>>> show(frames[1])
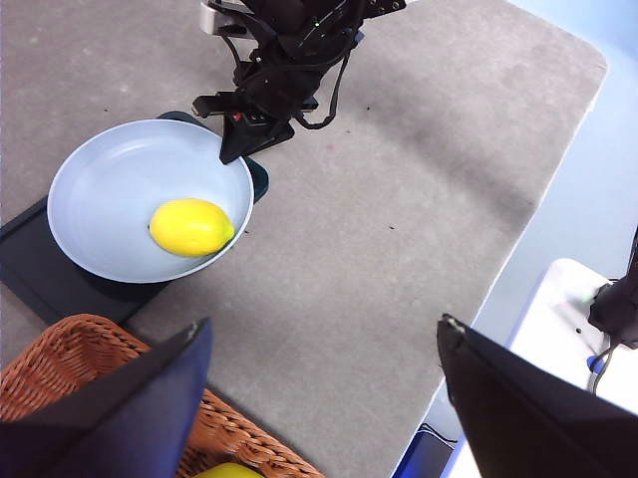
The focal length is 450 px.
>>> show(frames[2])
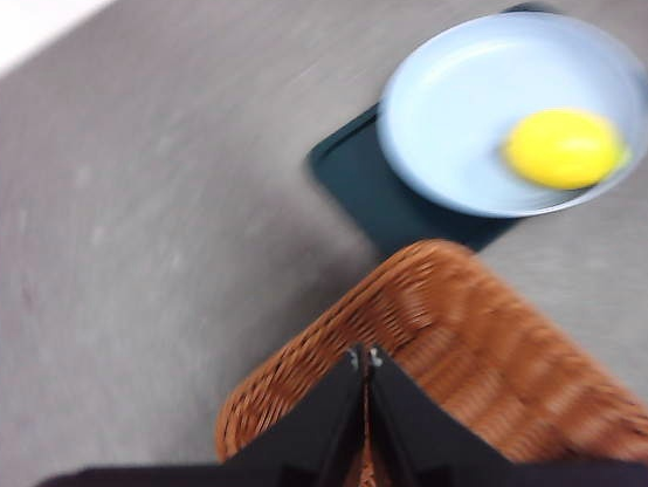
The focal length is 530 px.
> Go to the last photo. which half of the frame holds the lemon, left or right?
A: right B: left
A
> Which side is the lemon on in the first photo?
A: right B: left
B
